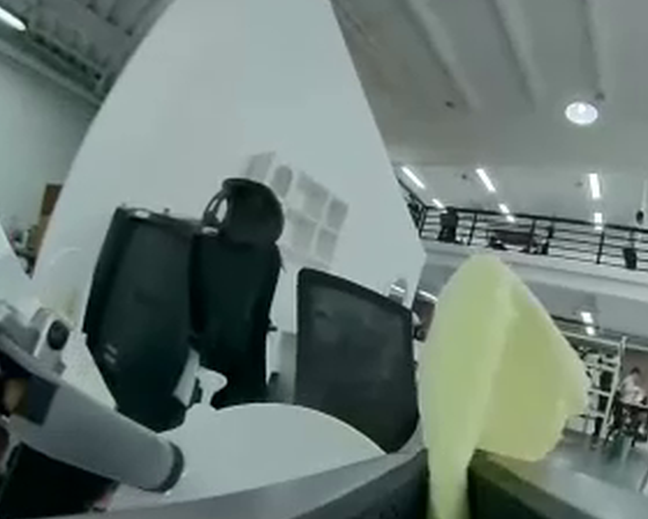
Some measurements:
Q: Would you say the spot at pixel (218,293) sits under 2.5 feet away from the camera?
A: No
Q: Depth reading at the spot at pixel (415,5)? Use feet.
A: Approx. 15.4 feet
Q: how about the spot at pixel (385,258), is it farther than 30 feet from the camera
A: No
